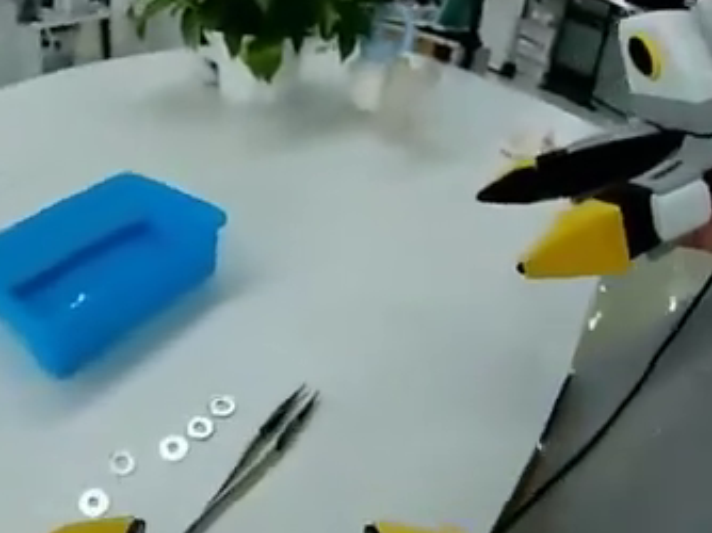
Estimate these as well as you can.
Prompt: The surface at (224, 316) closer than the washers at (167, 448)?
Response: nope

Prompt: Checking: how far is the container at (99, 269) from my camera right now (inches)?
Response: 12.4 inches, roughly.

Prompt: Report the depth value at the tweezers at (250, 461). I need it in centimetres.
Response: 22.4 centimetres or so.

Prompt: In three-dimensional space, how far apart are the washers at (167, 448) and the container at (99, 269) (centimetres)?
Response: roughly 17.4 centimetres

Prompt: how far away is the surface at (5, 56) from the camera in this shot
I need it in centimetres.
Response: I'd estimate 115.6 centimetres.

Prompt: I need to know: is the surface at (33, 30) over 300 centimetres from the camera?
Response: nope

